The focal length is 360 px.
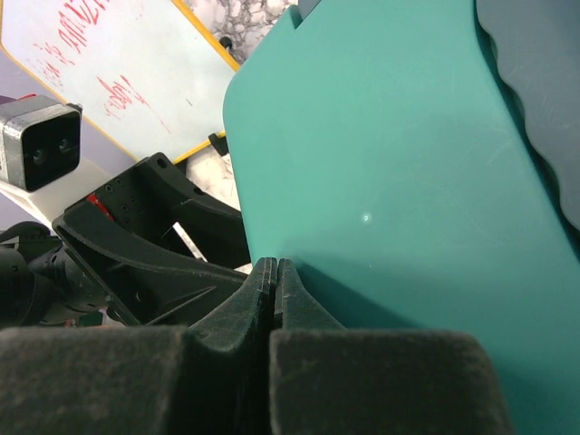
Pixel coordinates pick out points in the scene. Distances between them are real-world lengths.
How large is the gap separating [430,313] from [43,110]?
21.1 centimetres

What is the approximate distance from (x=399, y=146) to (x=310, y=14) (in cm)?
7.1

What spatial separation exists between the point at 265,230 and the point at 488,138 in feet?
0.33

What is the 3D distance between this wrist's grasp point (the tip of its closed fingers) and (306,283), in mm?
14

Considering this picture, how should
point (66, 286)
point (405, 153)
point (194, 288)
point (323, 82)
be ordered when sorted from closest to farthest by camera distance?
1. point (405, 153)
2. point (323, 82)
3. point (194, 288)
4. point (66, 286)

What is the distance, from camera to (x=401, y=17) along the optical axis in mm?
111

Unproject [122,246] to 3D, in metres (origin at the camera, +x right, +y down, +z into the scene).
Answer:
(-0.091, 0.014, 0.188)

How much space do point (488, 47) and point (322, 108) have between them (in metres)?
0.06

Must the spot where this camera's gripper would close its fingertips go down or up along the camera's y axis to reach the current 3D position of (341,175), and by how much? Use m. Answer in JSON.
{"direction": "up", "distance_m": 0.036}

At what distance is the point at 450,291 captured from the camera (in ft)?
0.32

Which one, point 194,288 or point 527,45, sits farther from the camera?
point 194,288

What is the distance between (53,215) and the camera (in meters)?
0.20

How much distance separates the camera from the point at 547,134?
0.269ft

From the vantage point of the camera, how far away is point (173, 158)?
550mm

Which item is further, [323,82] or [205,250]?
[205,250]

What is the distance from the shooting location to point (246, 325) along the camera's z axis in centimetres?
7.9

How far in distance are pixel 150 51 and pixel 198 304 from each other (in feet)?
1.01

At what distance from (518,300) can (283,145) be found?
0.345 feet

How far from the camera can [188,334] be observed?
1.50 inches

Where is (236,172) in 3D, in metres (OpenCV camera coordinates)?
(-0.029, -0.024, 0.184)

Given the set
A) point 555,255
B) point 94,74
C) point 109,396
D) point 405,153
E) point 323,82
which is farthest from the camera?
point 94,74

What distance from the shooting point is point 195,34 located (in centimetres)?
33.6

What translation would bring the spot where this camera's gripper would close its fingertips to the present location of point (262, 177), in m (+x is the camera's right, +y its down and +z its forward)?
(-0.008, -0.040, 0.017)

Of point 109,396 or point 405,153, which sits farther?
point 405,153

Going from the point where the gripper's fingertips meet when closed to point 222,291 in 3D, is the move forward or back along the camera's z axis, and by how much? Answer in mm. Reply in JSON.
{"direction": "forward", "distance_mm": 47}

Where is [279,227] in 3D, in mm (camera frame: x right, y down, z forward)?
(-6, 3, 157)

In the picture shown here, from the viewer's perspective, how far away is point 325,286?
13.5 cm
